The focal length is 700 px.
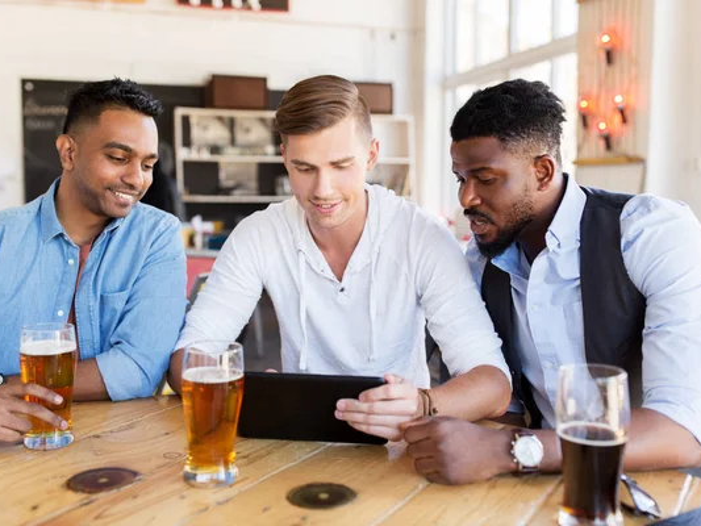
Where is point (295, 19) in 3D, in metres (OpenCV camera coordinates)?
(-0.60, -2.63, 7.52)

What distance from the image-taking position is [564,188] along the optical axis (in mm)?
1727

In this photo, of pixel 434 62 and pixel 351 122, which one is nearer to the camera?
pixel 351 122

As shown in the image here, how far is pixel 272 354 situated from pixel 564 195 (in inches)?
149

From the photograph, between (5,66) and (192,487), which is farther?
(5,66)

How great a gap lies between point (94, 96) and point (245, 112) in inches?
210

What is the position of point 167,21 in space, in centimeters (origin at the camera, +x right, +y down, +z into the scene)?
(-187, -247, 713)

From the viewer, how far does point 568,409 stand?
0.93 m

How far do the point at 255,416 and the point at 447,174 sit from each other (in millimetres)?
6997

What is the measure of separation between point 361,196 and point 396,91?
21.3ft

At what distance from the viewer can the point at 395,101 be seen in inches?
316

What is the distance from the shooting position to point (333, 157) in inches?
66.0

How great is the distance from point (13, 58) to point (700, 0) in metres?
5.91

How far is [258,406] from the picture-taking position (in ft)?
4.12

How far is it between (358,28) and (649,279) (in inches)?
268

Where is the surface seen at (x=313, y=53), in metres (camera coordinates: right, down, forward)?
(-0.40, -2.29, 7.63)

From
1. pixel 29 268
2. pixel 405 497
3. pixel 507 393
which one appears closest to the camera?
pixel 405 497

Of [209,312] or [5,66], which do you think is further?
[5,66]

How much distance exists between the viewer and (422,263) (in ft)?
5.82

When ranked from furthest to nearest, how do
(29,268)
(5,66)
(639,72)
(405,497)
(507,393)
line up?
(5,66), (639,72), (29,268), (507,393), (405,497)

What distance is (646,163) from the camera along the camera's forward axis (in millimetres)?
4617

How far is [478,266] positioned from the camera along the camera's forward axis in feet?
6.03

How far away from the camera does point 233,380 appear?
1.08m
